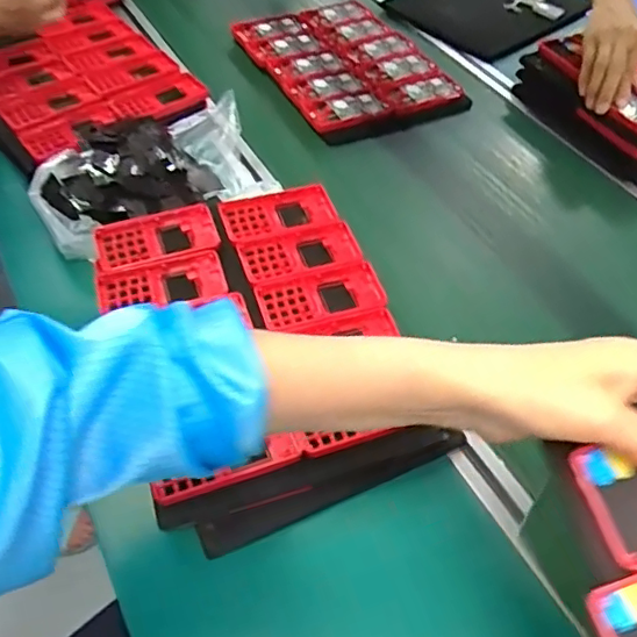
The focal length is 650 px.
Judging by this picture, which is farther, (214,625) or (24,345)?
(214,625)

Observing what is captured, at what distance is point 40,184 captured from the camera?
2.514 ft

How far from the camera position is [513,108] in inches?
38.24

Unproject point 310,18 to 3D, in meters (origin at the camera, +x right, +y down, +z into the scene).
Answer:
(-0.012, -0.490, 1.064)

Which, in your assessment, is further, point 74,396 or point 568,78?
point 568,78

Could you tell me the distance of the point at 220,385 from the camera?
338mm

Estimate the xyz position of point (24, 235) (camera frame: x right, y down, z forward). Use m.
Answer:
(-0.406, -0.115, 0.902)

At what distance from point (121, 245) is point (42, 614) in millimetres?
938

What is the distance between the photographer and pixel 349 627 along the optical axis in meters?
0.587

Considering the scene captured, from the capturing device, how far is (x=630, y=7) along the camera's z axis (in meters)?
0.926

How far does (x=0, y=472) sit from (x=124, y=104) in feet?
2.181

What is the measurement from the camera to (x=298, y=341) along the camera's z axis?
1.212 ft

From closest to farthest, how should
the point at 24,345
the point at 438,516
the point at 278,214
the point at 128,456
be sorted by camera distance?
the point at 24,345 < the point at 128,456 < the point at 438,516 < the point at 278,214

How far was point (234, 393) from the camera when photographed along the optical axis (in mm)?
336

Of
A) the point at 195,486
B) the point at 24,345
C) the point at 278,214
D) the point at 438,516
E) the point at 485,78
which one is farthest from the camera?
the point at 485,78

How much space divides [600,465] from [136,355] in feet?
0.804

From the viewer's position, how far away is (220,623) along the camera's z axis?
58.8 cm

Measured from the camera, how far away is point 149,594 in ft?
1.904

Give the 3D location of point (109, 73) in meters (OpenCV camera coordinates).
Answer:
(-0.304, -0.357, 0.952)

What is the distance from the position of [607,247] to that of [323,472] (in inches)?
22.64

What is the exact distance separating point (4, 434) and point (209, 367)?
103mm

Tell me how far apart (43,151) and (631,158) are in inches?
29.73

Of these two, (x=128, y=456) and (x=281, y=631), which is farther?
(x=281, y=631)
